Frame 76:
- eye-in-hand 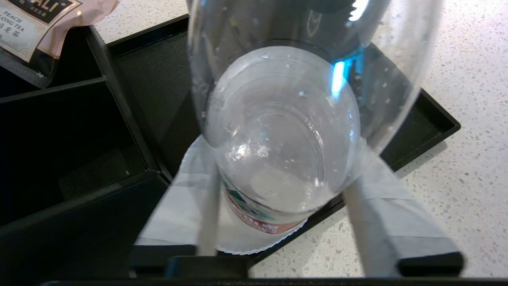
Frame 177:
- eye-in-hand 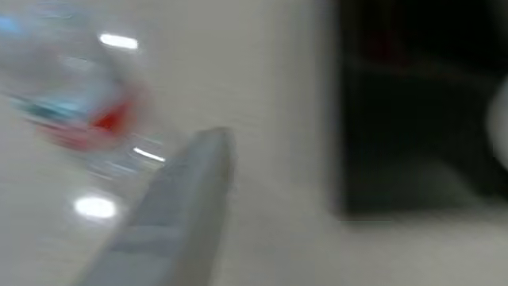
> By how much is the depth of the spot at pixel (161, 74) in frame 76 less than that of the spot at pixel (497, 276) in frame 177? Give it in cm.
5.9 cm.
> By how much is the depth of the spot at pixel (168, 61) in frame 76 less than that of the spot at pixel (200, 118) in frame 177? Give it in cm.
14.2 cm.
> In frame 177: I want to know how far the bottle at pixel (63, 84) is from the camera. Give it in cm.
28.0 cm.
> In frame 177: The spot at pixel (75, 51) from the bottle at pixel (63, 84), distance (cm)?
1.9 cm.
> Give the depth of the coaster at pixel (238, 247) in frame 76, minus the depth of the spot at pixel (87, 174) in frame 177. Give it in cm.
-22.1 cm.
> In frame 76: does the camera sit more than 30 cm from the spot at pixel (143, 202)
No.
